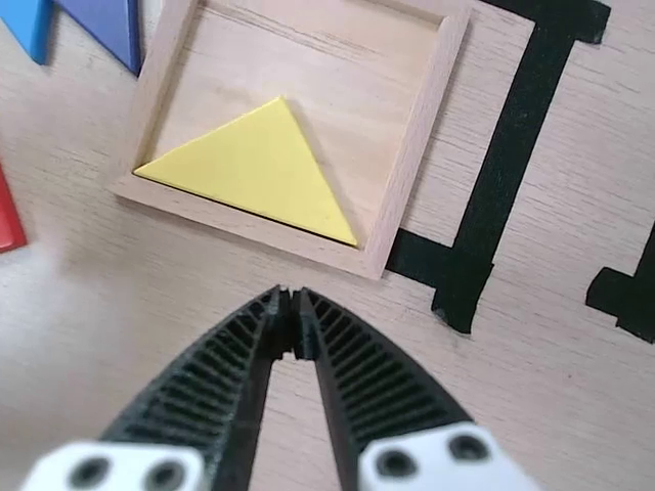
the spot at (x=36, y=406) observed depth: 19.9 cm
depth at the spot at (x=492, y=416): 20.2 cm
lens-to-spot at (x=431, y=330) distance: 20.1 cm
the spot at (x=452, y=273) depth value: 20.1 cm
